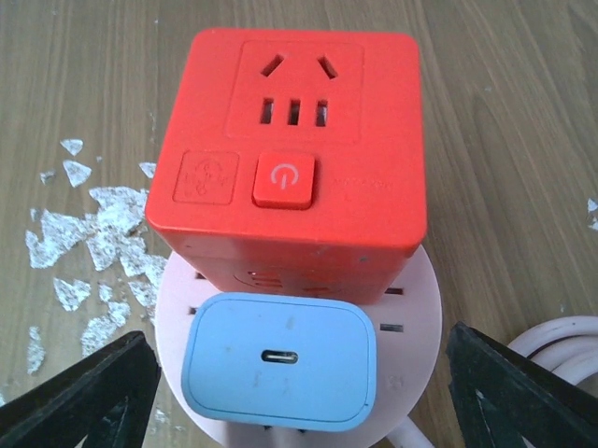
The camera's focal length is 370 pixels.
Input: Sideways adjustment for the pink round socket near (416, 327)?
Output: 38 millimetres right
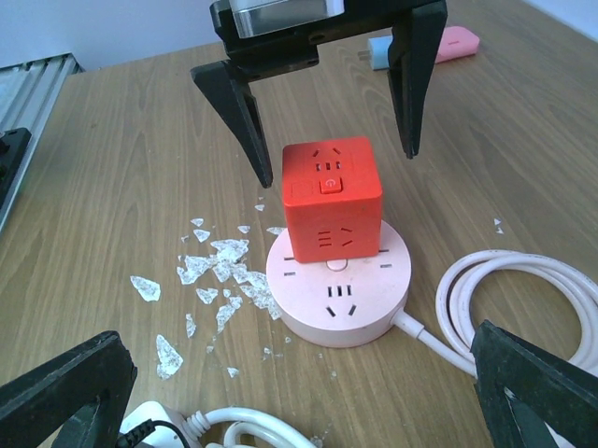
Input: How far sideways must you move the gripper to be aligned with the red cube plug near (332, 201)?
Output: 18 millimetres right
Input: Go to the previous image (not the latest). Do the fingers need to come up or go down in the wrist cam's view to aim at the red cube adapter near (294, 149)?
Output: Up
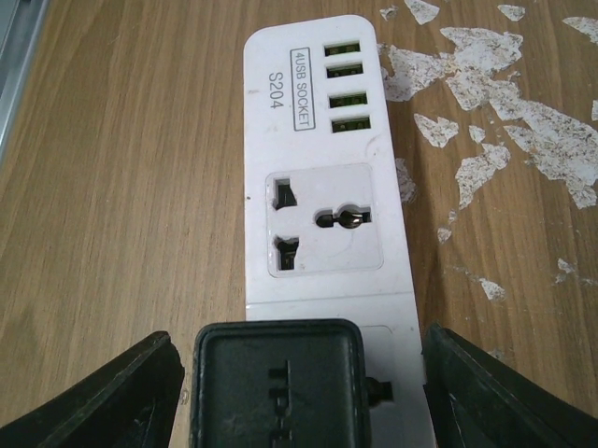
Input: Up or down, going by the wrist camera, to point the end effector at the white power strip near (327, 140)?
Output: Up
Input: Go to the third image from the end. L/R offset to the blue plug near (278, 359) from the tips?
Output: 5 millimetres left
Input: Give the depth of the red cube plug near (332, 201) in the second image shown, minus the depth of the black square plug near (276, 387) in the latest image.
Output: 157 millimetres
